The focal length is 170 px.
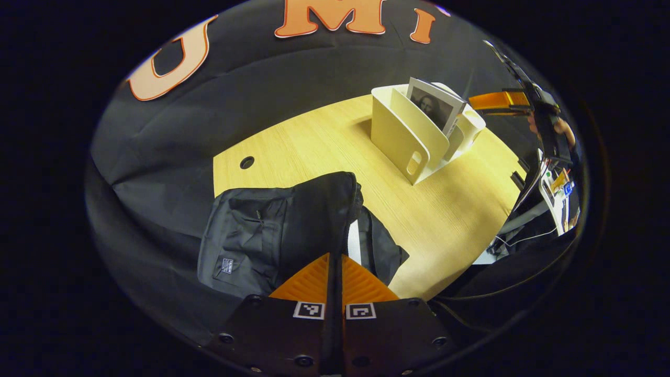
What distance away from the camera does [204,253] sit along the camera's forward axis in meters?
0.306

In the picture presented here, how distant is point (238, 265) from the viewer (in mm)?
300

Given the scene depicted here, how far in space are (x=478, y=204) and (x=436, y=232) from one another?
201 millimetres

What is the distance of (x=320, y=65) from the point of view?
432mm

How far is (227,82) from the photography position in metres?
0.334

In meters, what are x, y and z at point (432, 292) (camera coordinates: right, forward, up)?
(0.249, 0.304, -0.291)

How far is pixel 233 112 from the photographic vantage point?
458 mm

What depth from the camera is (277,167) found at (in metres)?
0.523

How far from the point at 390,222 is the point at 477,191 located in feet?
1.127

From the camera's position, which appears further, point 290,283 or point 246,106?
point 246,106

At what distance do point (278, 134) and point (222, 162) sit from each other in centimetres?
26.9

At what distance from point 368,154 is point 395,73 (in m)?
0.524

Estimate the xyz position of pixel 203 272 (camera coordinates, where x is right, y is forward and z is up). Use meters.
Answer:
(-0.325, 0.274, -0.224)

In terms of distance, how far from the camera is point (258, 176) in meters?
0.514

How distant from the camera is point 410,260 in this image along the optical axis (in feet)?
1.157

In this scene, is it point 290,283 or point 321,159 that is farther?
point 321,159

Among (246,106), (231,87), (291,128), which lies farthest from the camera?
(291,128)

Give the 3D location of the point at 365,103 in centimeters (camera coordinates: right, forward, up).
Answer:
(13.6, 65.3, 45.7)

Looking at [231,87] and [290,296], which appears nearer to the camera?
[290,296]

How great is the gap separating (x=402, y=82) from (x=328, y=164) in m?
0.630

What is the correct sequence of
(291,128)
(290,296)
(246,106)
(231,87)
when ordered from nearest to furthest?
(290,296) → (231,87) → (246,106) → (291,128)

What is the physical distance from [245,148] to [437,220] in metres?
0.725

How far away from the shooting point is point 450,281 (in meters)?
0.307
